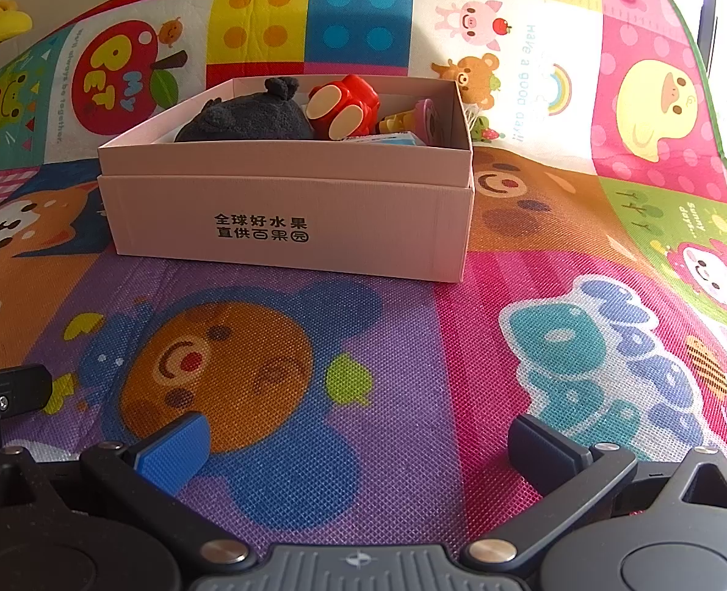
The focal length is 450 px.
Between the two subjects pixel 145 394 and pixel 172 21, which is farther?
pixel 172 21

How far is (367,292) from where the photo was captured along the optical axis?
0.718 feet

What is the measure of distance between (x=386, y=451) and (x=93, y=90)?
47.8 centimetres

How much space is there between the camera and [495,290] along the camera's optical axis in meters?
0.219

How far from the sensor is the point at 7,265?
24.5 centimetres

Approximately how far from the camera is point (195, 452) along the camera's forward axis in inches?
4.89

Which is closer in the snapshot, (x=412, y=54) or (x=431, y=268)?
(x=431, y=268)

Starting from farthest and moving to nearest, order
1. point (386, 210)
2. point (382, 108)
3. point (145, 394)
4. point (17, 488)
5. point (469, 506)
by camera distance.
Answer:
point (382, 108) → point (386, 210) → point (145, 394) → point (469, 506) → point (17, 488)

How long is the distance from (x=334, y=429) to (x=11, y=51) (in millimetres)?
1390

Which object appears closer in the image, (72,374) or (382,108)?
(72,374)

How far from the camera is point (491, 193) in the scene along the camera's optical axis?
0.308m

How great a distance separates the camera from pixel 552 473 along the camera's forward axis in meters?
0.099

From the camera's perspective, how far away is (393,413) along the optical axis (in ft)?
0.529

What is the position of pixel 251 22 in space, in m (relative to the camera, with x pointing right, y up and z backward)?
(-0.108, 0.268, -0.380)

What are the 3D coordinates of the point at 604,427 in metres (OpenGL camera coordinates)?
(0.090, -0.049, -0.148)

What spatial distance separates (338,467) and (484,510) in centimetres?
5.0

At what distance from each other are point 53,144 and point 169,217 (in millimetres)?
331

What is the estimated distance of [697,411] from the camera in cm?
15.0

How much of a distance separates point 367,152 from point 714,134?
1.621ft

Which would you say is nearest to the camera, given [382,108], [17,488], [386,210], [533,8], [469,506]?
[17,488]

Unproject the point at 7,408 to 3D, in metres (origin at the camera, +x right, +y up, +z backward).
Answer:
(-0.133, -0.041, -0.128)

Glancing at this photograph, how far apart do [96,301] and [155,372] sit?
0.073 meters

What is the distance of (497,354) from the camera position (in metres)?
0.184
